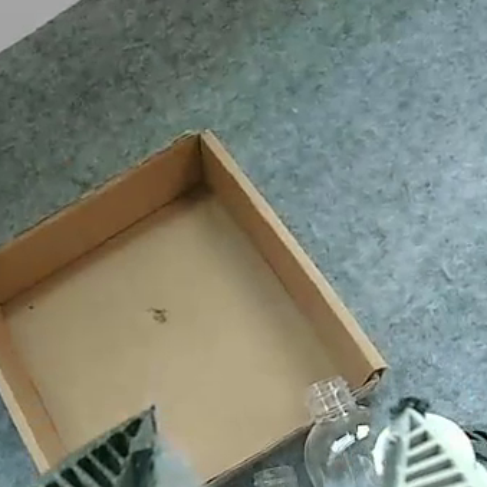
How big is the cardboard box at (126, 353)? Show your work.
Physical size ≈ 15.4 cm
Edges: (13, 422), (300, 247)
Apparent size = sqrt((300 - 13)^2 + (422 - 247)^2) = 336 px
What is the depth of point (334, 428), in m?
0.26
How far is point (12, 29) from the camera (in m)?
0.42
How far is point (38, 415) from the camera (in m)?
0.32
